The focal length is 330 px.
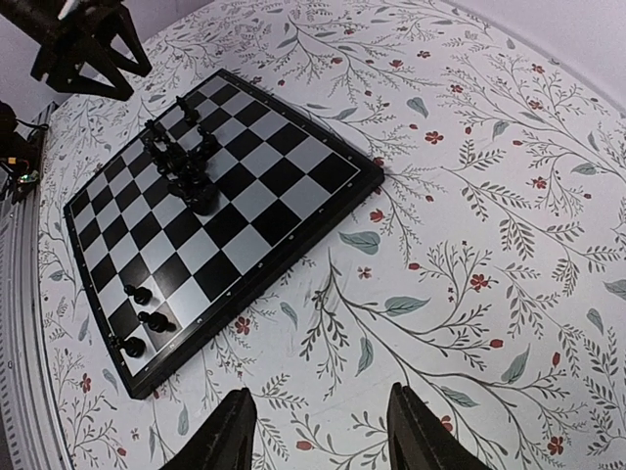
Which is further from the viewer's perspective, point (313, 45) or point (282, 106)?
point (313, 45)

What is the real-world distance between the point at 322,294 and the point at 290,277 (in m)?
0.030

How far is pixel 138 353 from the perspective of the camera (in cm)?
23.5

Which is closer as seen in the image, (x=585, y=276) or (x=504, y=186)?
(x=585, y=276)

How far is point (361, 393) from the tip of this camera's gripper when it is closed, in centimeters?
13.2

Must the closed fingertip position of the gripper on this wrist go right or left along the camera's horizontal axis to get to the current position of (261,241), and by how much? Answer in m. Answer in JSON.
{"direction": "left", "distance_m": 0.043}

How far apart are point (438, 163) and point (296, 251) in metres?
0.147

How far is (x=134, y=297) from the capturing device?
253 mm

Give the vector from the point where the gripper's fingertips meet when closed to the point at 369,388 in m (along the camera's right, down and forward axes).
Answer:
(0.036, 0.054, 0.116)

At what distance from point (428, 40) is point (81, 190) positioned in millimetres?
487

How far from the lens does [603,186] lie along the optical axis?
22.9cm

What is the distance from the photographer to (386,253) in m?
0.251

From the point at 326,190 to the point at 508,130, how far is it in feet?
0.627

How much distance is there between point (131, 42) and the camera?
264mm

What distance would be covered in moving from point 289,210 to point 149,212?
0.484ft

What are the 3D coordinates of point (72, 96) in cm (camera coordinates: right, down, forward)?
(-53.2, -30.0, 55.8)

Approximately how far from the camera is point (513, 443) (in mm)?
167

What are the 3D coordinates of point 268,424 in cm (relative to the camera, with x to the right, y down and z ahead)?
(-3.3, 13.7, 21.0)

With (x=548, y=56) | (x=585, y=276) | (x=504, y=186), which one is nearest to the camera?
(x=585, y=276)

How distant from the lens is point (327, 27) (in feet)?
1.383

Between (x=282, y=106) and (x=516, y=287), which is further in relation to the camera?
(x=282, y=106)

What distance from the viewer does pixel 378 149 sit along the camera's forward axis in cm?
29.8

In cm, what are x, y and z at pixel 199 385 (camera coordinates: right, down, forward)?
(-9.1, 12.0, 23.3)

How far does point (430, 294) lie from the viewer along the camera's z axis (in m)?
0.229

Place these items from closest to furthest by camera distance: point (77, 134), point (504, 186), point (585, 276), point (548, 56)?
point (585, 276), point (504, 186), point (548, 56), point (77, 134)

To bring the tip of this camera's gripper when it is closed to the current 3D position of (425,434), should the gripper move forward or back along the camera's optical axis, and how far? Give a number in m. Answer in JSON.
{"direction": "back", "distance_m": 0.029}

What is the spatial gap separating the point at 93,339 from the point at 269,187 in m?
0.234
